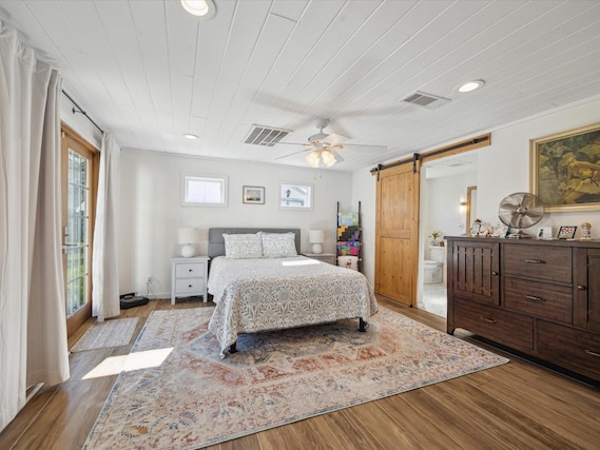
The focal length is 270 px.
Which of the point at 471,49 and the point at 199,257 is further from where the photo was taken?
the point at 199,257

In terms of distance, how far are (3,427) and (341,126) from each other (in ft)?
12.0

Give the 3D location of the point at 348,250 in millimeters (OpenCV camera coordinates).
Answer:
(972, 510, 5511)

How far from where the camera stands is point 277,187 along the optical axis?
5338mm

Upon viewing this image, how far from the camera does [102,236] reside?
3363 millimetres

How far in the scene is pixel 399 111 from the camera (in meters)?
2.82

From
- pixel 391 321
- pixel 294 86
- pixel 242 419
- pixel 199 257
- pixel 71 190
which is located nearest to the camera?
pixel 242 419

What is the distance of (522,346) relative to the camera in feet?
8.39

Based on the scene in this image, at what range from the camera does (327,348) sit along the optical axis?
2.75 meters

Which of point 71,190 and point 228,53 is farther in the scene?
point 71,190

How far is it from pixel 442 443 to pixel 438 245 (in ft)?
18.2

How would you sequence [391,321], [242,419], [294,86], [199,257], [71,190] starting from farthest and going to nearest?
1. [199,257]
2. [391,321]
3. [71,190]
4. [294,86]
5. [242,419]

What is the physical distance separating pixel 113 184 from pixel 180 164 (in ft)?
4.36

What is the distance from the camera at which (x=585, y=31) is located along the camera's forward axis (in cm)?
165

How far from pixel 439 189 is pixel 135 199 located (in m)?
6.61

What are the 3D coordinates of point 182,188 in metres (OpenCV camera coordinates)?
(-2.03, -0.64, 4.69)

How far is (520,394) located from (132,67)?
12.5 feet

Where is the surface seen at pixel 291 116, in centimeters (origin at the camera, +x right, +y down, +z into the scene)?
(-9, -118, 295)

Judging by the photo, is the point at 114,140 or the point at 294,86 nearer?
the point at 294,86

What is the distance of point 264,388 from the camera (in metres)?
2.04

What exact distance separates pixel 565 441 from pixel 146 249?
200 inches

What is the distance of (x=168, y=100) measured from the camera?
8.67ft

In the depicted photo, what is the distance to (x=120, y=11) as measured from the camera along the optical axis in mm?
1499
